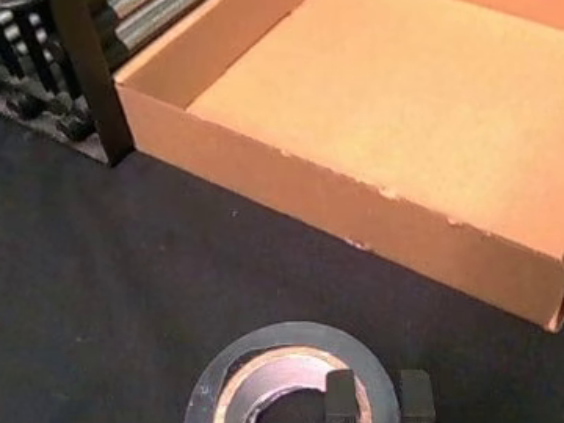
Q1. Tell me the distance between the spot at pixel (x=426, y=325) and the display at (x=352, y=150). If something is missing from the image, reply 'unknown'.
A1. unknown

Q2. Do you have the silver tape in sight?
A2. Yes.

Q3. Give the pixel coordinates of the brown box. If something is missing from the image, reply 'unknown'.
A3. (x=368, y=227)

